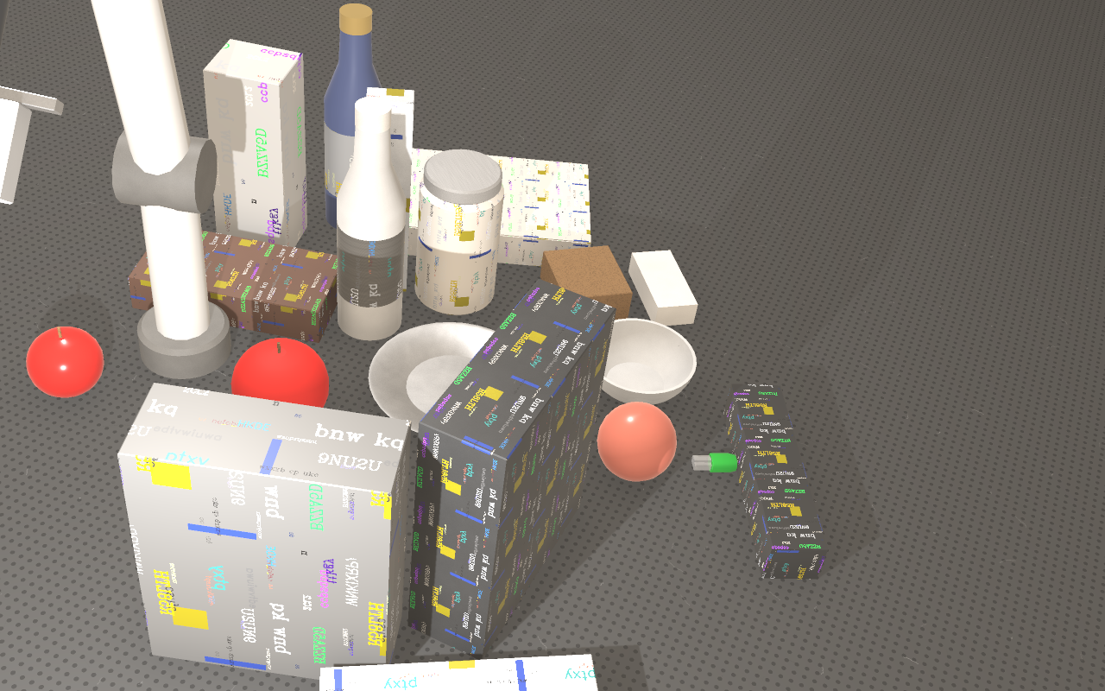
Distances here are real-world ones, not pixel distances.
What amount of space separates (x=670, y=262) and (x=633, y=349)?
131mm

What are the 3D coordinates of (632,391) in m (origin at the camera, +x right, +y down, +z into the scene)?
(0.070, 0.040, 1.087)

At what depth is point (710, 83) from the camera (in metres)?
1.593

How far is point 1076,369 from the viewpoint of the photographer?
1238 mm

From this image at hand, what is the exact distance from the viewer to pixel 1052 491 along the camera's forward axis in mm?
1105

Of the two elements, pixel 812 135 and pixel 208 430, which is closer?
pixel 208 430

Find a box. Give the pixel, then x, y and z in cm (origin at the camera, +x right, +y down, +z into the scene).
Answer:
(258,142), at (-26.9, -18.6, 114.2)

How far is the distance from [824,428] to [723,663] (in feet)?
0.939

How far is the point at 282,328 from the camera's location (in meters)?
1.140

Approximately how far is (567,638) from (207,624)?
261 millimetres

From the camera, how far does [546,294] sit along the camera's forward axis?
89.3cm

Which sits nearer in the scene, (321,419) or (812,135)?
(321,419)

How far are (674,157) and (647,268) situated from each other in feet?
0.834

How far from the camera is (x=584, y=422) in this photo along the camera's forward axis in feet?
3.049

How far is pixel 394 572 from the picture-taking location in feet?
2.729

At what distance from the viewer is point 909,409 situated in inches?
45.88

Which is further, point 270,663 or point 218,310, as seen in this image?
point 218,310

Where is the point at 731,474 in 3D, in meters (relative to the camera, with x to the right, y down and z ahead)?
(0.155, 0.112, 1.077)
